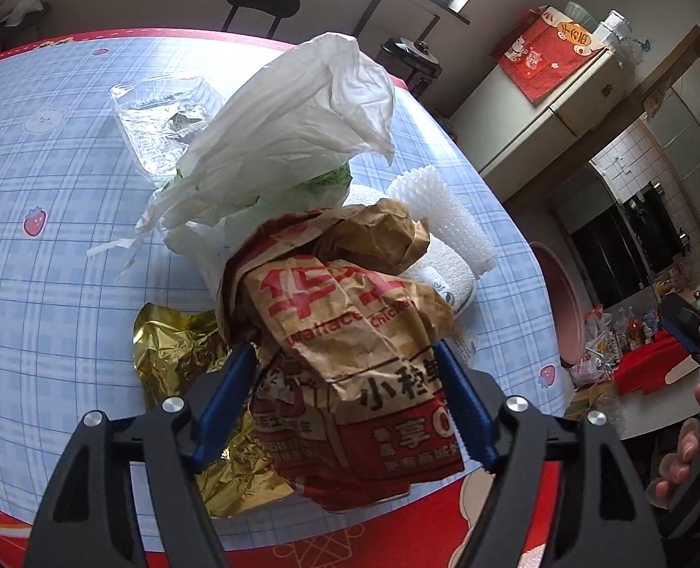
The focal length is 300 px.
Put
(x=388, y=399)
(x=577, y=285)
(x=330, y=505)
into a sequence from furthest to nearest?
(x=577, y=285), (x=330, y=505), (x=388, y=399)

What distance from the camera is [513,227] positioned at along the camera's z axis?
0.355 m

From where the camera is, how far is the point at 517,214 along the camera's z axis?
2009 millimetres

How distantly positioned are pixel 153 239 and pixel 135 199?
1.70 inches

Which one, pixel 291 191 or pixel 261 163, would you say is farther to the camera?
pixel 291 191

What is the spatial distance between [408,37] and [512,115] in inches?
26.28

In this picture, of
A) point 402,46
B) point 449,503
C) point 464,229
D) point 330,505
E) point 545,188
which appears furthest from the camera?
point 545,188

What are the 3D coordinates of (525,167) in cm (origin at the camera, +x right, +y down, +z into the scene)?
(103.7, -67.3, 145.5)

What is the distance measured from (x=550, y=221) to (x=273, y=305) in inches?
132.31

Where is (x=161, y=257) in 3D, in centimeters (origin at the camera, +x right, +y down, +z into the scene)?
(-13.2, -1.7, 18.1)

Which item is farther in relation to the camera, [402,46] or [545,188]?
[545,188]

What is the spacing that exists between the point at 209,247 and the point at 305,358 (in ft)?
0.333

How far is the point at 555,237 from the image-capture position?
2.501 metres

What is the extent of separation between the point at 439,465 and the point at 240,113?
0.153 metres

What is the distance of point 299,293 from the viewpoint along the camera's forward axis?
106 mm

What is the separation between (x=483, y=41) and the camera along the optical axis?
1147mm

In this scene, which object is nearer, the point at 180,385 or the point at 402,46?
the point at 180,385

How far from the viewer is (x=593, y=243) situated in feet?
7.756

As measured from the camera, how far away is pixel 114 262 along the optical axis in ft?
0.531

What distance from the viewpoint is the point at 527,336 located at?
299 mm

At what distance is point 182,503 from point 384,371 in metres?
0.069

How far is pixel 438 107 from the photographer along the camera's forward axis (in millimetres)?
1636

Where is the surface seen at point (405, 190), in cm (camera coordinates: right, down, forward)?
(5.1, -8.5, 26.4)
